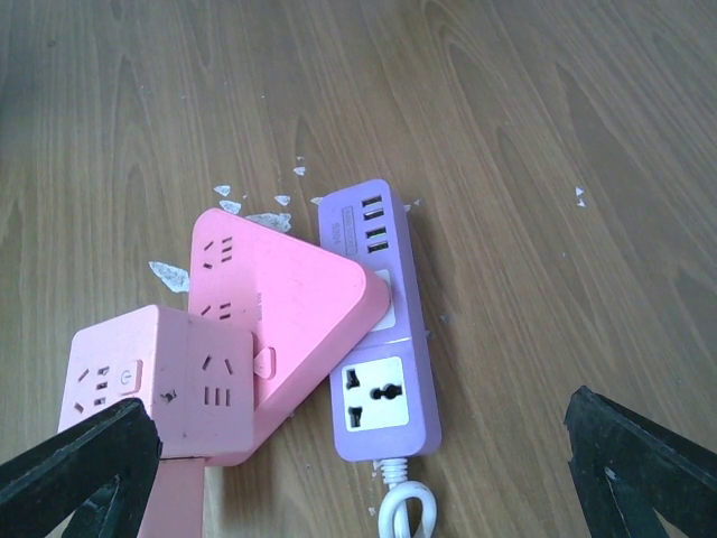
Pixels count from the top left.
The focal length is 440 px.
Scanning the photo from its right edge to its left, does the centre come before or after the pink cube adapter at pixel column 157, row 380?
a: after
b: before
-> b
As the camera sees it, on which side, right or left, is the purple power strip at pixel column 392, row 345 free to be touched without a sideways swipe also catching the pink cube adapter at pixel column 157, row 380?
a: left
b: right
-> b
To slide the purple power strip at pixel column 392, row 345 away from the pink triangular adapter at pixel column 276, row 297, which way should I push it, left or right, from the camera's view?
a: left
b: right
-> b
